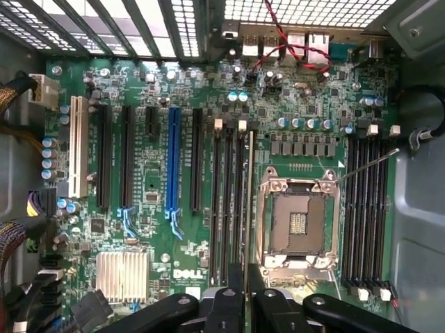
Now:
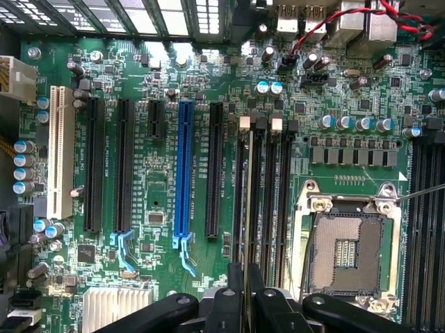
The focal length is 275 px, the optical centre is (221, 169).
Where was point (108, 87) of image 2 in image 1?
[114, 96]
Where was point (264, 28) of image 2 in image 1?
[233, 52]
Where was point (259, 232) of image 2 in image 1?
[232, 207]
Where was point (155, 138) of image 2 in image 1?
[151, 135]
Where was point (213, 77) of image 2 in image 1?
[195, 88]
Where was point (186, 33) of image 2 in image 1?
[174, 55]
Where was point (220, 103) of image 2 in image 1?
[200, 108]
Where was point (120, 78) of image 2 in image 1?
[123, 89]
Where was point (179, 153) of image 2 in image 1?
[169, 147]
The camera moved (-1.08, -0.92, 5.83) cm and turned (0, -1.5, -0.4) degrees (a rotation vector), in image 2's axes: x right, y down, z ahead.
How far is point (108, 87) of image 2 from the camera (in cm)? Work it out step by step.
Match in image 1: (114, 96)
Lens distortion: small
Corrected for the turn = (114, 96) rotated by (0, 1.5, 0.4) degrees = (123, 96)
Disparity in x = 123 - 108 = 15 px
Pixels from centre = 123 - 221 = -98 px
Depth = (focal length · move right - pixels from centre · move ahead) / disparity = (275 · (-1.08) - (-98) · 5.83) / 15 = (-297 - (-571.34)) / 15 = 274.34 / 15 = 18.3 cm
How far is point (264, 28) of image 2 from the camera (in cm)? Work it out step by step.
Match in image 1: (233, 52)
Lens distortion: small
Corrected for the turn = (233, 52) rotated by (0, 1.5, 0.4) degrees = (241, 52)
Disparity in y = 52 - 28 = 24 px
Pixels from centre = 52 - 169 = -117 px
Depth = (focal length · move down - pixels from centre · move ahead) / disparity = (275 · (-0.92) - (-117) · 5.83) / 24 = (-253 - (-682.11)) / 24 = 429.11 / 24 = 17.9 cm
